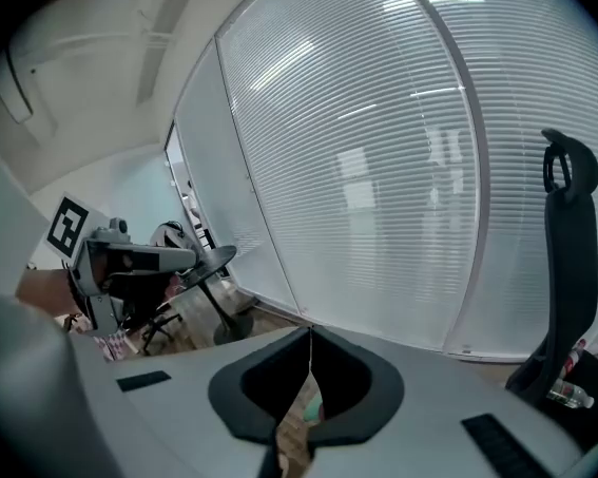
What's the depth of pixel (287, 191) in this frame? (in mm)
862
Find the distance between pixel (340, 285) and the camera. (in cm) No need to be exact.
90
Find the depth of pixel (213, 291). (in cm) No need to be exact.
222
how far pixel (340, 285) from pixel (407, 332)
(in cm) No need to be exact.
50
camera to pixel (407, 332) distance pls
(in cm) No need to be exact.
71
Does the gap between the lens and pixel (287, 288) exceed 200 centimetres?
no
